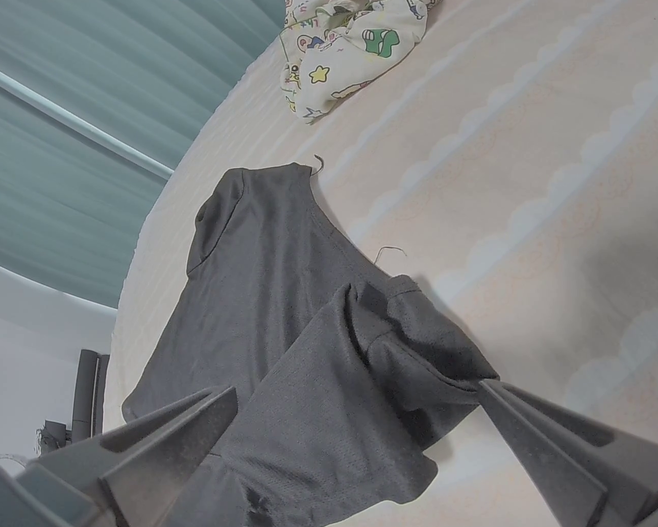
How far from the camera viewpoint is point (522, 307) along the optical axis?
100mm

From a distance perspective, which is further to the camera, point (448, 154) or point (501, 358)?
point (448, 154)

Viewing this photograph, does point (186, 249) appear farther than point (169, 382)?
Yes

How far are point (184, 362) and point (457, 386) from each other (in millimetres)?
336

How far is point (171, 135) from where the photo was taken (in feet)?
4.438

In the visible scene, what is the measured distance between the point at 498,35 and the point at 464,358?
0.256 meters

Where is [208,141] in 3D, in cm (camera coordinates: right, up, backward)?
(-41.4, 40.7, -80.7)

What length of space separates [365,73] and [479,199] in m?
0.199

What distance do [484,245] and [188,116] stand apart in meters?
1.705

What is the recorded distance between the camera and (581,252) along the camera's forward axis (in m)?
0.088

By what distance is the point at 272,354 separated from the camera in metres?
0.201

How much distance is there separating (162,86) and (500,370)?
69.09 inches

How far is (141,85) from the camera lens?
3.576ft

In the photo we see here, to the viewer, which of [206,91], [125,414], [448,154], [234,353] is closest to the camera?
[448,154]

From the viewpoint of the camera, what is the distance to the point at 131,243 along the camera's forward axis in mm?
1769

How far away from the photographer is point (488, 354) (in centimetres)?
10.4

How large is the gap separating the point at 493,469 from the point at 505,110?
20.2cm

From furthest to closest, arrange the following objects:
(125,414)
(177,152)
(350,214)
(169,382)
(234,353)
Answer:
(177,152)
(125,414)
(169,382)
(234,353)
(350,214)

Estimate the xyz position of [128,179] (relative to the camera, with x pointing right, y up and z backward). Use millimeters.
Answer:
(-1298, 526, -1431)

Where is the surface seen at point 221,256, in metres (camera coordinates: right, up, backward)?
(-0.141, 0.008, -0.335)

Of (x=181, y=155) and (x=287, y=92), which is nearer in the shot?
(x=287, y=92)

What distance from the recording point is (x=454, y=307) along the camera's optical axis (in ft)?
0.408

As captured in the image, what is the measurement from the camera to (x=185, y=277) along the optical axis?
42.5 cm
